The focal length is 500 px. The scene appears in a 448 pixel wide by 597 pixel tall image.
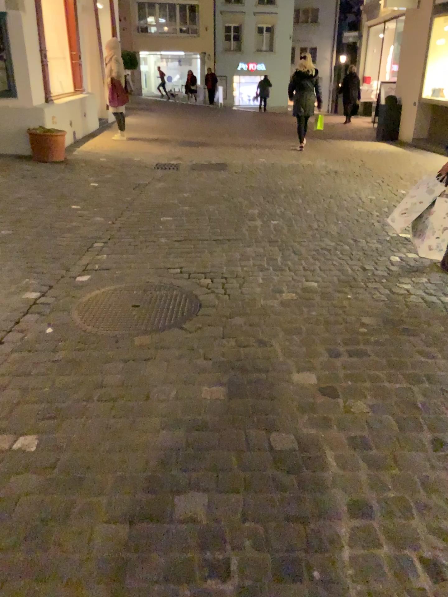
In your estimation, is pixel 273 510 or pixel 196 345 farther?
pixel 196 345

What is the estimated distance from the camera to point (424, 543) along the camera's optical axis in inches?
56.0

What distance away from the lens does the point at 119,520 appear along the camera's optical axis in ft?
4.94

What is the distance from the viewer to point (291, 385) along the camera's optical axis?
2162 millimetres

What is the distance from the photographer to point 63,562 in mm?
1375

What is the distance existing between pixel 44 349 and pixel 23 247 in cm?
162

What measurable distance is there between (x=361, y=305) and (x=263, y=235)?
1444mm

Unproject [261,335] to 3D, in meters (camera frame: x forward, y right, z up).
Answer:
(2.55, 0.20, -0.22)

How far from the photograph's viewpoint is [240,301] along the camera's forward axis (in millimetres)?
2938

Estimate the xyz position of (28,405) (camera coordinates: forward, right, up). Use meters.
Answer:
(2.03, -0.79, -0.46)

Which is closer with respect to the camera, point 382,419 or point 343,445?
point 343,445

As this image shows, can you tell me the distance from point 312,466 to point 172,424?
553mm

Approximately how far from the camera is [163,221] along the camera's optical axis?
4.50 metres

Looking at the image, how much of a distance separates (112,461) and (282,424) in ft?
2.13

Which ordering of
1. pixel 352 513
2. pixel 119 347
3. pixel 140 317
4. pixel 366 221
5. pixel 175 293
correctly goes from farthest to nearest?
pixel 366 221
pixel 175 293
pixel 140 317
pixel 119 347
pixel 352 513

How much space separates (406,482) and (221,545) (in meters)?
0.65

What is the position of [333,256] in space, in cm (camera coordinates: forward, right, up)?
(367, 81, 26)

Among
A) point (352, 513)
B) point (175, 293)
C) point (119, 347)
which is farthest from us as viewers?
point (175, 293)

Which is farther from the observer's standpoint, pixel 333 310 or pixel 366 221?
pixel 366 221

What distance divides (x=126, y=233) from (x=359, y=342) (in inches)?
93.7

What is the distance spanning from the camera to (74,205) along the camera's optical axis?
4898 mm

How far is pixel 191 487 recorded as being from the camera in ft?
5.32

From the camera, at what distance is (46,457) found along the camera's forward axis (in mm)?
1755
